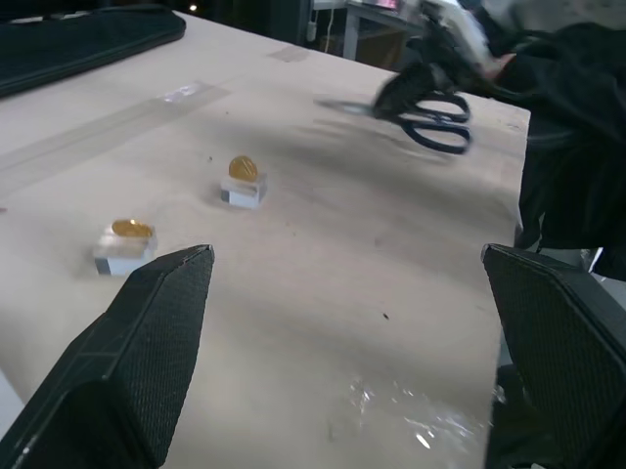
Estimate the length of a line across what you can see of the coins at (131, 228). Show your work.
Real size ≈ 2.4 cm
Edges: (111, 227), (151, 229)
Apparent size = √((151 − 111)² + (229 − 227)²) = 40 px
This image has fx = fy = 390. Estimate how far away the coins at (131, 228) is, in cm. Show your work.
Depth = focal length × real size ÷ apparent size = 390 × 2.4 ÷ 40 = 23.4 cm
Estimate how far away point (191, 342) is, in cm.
8.4
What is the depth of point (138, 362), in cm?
6.2
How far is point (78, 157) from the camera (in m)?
0.313
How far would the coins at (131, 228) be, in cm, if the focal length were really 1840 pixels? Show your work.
Depth = focal length × real size ÷ apparent size = 1840 × 2.4 ÷ 40 = 110.4 cm
